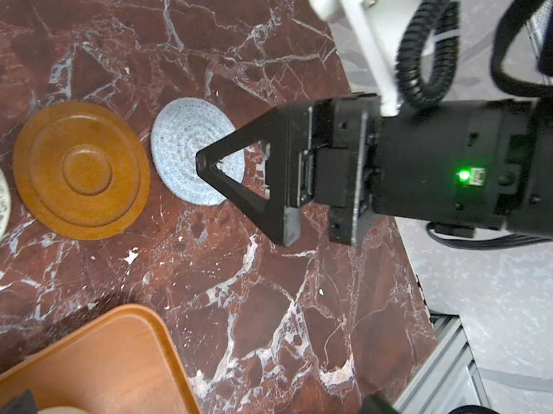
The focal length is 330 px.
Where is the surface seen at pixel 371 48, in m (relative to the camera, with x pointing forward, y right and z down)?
(0.175, 0.041, -0.069)

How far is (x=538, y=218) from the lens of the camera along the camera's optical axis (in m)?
0.166

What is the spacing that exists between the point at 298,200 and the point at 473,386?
2.025 feet

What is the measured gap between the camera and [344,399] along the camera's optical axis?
0.422 metres

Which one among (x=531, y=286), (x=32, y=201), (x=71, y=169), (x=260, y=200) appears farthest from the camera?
(x=531, y=286)

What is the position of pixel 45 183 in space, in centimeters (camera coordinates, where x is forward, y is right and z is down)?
(22.6, -17.8, -1.8)

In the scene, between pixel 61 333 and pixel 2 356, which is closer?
pixel 2 356

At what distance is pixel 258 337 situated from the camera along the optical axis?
1.152ft

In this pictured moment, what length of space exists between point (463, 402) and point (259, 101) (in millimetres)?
544

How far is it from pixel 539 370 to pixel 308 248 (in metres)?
0.417

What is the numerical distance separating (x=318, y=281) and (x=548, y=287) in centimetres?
33.3

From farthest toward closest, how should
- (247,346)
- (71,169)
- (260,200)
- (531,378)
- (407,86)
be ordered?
(531,378), (247,346), (71,169), (260,200), (407,86)

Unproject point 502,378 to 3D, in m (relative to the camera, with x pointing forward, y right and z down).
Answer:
(0.627, 0.349, 0.261)

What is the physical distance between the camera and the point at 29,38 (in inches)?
9.58

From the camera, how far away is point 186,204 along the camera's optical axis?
0.319m

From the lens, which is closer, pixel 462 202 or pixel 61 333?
pixel 462 202

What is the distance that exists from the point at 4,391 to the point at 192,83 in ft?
1.001

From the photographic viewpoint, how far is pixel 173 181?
30.7cm

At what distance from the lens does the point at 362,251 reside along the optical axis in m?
0.497

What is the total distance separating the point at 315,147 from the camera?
0.571 feet

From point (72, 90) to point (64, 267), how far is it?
14.3 centimetres

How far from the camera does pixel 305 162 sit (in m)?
0.170

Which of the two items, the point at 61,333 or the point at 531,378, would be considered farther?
the point at 531,378
